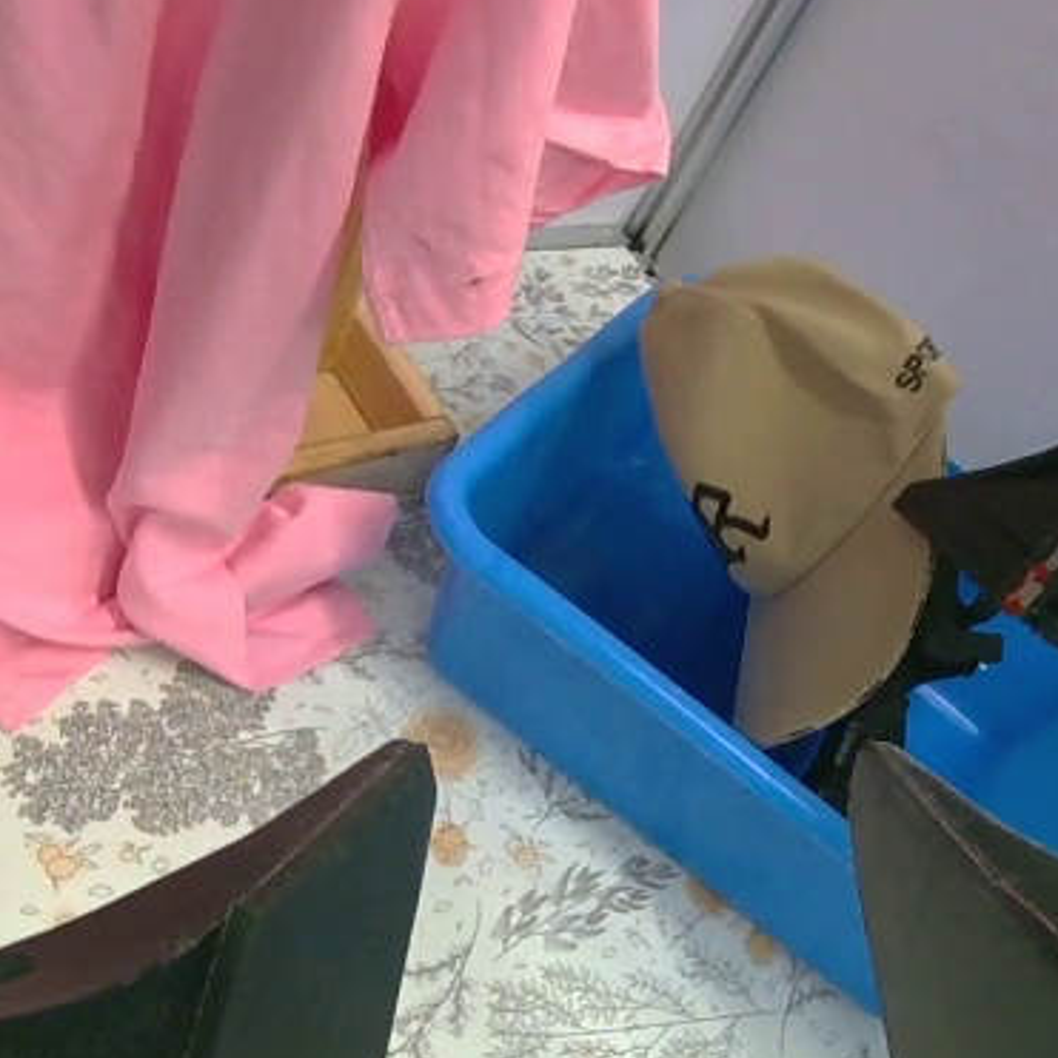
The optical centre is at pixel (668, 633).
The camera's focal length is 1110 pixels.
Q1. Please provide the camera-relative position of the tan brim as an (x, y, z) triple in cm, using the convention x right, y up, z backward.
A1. (6.9, -0.5, -47.7)

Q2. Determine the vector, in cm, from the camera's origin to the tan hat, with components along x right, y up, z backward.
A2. (5.9, 10.2, -48.0)

